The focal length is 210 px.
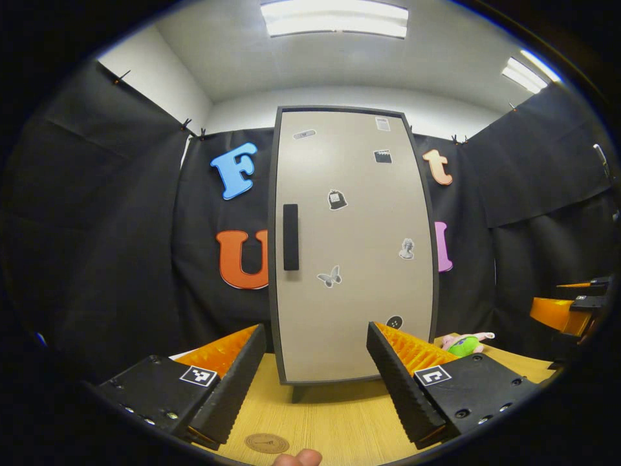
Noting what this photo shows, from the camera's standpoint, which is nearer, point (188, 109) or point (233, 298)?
point (233, 298)

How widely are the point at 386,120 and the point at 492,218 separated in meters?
1.032

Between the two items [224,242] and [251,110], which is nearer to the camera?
[224,242]

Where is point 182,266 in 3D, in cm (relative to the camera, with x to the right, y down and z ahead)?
(-60.0, 17.3, 82.0)

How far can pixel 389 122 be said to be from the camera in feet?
1.608

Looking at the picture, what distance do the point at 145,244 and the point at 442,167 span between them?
1657 mm

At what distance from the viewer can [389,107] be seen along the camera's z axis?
1.447m

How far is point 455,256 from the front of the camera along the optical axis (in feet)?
3.000

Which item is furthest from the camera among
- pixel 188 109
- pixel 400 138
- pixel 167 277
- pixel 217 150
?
pixel 188 109

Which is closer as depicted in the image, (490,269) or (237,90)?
(490,269)

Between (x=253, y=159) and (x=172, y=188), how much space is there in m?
0.462

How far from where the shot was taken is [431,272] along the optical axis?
1.365 feet

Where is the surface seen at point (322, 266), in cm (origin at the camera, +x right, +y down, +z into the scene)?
(2.4, 8.0, 42.1)

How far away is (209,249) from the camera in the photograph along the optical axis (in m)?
0.858

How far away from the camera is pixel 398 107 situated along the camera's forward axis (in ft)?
4.725

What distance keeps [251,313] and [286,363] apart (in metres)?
0.448

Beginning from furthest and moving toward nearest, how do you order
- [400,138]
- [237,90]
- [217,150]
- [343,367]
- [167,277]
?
1. [237,90]
2. [217,150]
3. [167,277]
4. [400,138]
5. [343,367]

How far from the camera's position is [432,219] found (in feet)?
1.424

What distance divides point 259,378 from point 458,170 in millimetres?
1599

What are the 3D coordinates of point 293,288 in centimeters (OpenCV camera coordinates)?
(-3.6, 12.9, 40.9)

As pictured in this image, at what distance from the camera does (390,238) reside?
1.416ft

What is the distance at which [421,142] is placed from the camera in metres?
1.075

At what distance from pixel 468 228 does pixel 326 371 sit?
3.654ft
